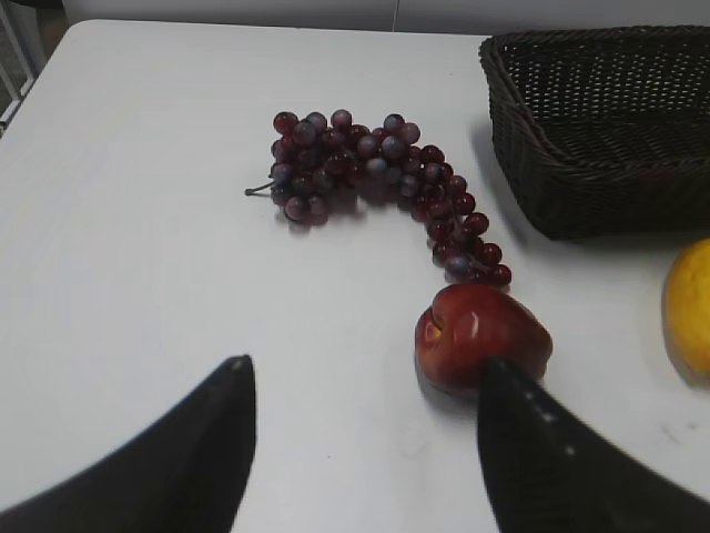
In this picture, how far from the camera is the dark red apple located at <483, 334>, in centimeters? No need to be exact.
33 centimeters
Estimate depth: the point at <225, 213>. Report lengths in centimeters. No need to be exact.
46 centimeters
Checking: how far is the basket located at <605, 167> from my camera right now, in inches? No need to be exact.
15 inches
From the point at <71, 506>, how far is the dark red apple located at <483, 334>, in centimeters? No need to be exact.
29 centimeters
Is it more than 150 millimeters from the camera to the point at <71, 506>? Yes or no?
no
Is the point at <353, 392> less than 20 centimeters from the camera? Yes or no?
no
